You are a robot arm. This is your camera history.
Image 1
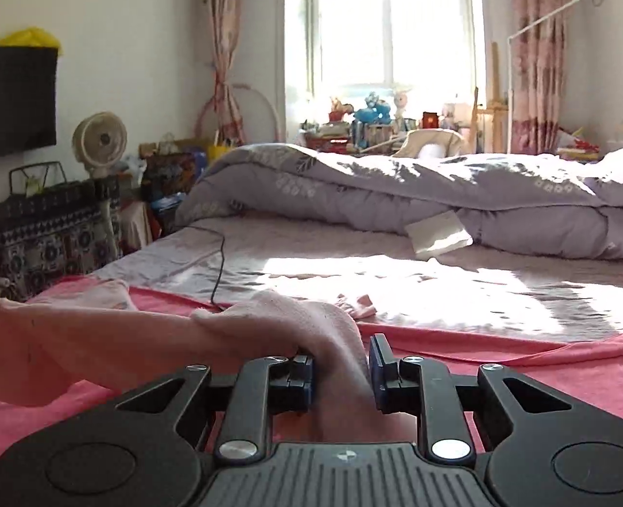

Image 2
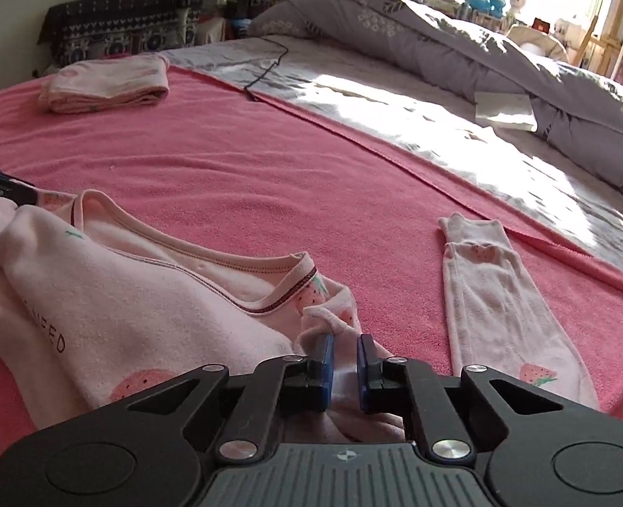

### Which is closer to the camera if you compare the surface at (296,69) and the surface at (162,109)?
The closer one is the surface at (162,109).

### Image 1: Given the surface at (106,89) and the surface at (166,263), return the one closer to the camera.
The surface at (166,263) is in front.

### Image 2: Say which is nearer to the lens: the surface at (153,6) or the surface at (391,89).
The surface at (391,89) is closer to the camera.

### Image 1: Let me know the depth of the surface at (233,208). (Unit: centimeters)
118 cm, roughly.

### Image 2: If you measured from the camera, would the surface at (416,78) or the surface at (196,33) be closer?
Pretty sure it's the surface at (416,78).

